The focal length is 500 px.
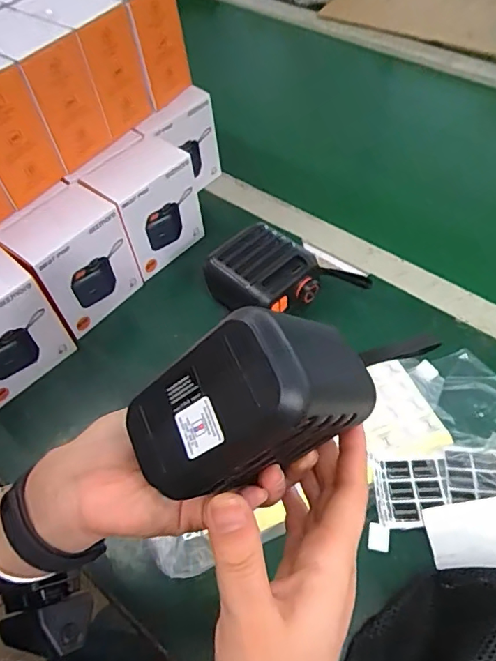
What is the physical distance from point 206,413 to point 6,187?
14.42 inches

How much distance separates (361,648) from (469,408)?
218 mm

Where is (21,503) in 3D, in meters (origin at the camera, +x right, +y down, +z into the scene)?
(-0.120, 0.092, 0.264)

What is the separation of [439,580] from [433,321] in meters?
0.245

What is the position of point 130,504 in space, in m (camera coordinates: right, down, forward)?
(-0.058, 0.087, 0.247)

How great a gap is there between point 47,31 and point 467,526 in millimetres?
537

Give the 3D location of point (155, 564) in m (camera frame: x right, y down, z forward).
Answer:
(-0.073, 0.183, 0.389)

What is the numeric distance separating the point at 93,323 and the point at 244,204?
248 mm

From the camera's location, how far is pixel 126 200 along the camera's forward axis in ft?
1.583

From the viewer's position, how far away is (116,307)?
54.6cm

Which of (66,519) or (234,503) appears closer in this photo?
(234,503)

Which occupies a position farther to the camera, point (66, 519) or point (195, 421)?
point (66, 519)

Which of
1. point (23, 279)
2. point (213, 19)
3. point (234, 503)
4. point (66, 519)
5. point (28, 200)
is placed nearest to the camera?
point (234, 503)

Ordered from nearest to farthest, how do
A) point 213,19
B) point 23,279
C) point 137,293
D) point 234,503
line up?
point 234,503 → point 23,279 → point 137,293 → point 213,19

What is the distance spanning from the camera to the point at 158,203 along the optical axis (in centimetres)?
51.4

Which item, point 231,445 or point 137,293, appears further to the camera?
point 137,293

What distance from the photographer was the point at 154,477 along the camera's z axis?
0.210 m

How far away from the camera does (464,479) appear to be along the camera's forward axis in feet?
1.312

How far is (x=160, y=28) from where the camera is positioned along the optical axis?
20.18 inches

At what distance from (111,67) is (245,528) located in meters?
0.467

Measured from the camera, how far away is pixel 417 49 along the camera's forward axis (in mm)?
825

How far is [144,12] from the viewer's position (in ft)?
1.602

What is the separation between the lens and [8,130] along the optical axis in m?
0.433
